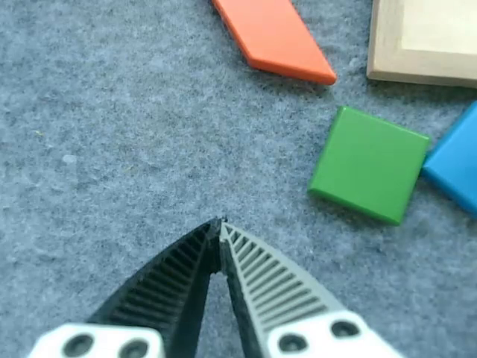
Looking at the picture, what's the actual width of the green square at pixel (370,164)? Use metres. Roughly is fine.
~0.03 m

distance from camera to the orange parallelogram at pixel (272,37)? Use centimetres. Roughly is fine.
~13 cm

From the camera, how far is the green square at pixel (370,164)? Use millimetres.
~124 mm

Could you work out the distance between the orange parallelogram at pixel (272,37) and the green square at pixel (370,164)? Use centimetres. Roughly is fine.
~6 cm

